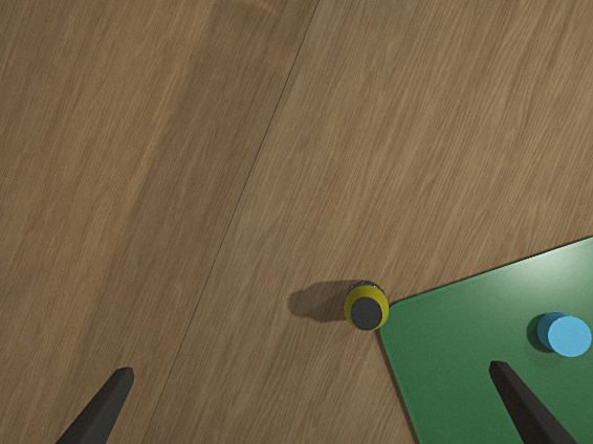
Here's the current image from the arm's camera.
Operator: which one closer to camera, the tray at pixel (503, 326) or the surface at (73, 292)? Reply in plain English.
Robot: Checking the tray at pixel (503, 326) against the surface at (73, 292), the one with less depth is the tray at pixel (503, 326).
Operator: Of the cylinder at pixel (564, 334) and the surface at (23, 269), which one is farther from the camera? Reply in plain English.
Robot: Between the surface at (23, 269) and the cylinder at pixel (564, 334), the more distant from the lens is the surface at (23, 269).
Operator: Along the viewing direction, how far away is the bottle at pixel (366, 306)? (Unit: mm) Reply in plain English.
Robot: From the lens, the bottle at pixel (366, 306) is about 363 millimetres away.
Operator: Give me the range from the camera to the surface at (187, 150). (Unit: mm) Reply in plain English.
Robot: In this image, the depth of the surface at (187, 150) is roughly 1322 millimetres.
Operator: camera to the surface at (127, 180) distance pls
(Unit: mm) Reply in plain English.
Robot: The distance between the lens and the surface at (127, 180) is 1355 millimetres.
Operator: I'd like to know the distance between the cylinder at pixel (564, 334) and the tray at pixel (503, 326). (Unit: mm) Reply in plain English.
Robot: Measured in 3D, the distance from the cylinder at pixel (564, 334) to the tray at pixel (503, 326) is 58 millimetres.
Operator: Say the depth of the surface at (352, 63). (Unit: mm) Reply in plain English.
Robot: The range from the camera to the surface at (352, 63) is 486 millimetres.
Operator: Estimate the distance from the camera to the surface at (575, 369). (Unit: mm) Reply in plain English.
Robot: The distance between the camera and the surface at (575, 369) comes out to 421 millimetres.
